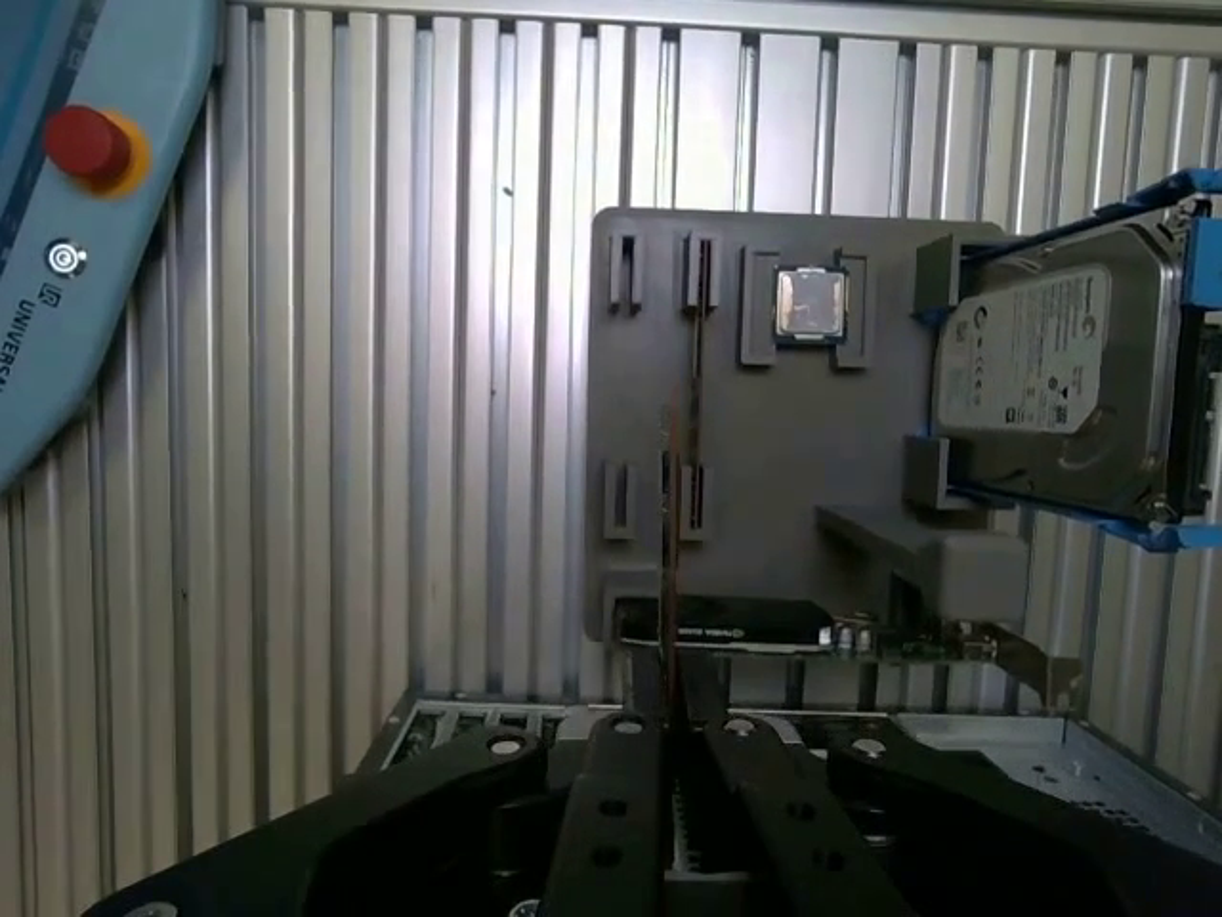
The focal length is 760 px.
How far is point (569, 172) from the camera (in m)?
0.369
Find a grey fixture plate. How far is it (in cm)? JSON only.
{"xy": [764, 478], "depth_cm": 37.6}
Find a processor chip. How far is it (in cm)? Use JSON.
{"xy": [810, 308], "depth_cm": 35.7}
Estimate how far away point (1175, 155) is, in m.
0.378
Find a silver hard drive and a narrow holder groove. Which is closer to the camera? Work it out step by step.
Silver hard drive: at (1049, 375), depth ≈ 28.2 cm
Narrow holder groove: at (695, 497), depth ≈ 36.3 cm
Compare the depths: 28.2 < 36.3
Closer: silver hard drive
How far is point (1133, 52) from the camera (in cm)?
37.3
